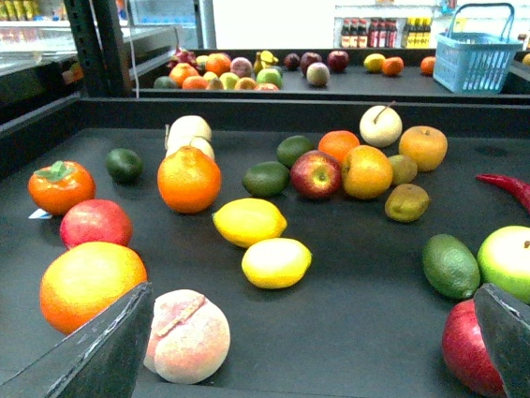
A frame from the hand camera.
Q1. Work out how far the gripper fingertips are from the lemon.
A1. around 33.9 centimeters

